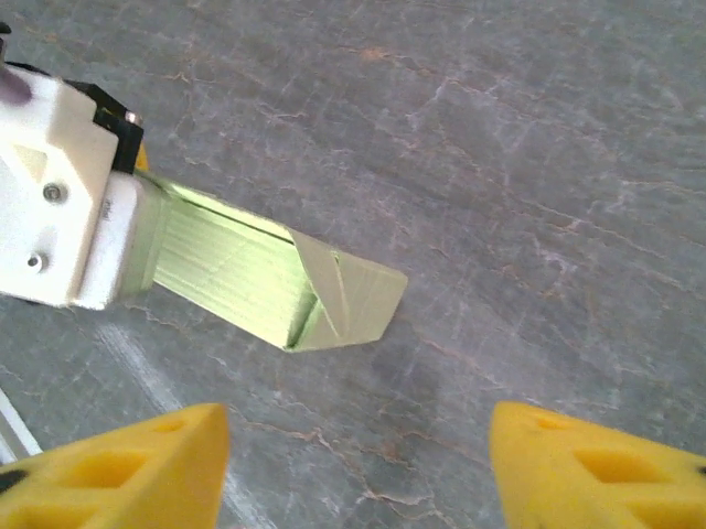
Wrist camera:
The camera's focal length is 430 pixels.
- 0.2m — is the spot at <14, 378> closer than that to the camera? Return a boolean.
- false
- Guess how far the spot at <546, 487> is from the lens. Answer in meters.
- about 0.068m
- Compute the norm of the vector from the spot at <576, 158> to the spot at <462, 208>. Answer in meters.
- about 0.088m
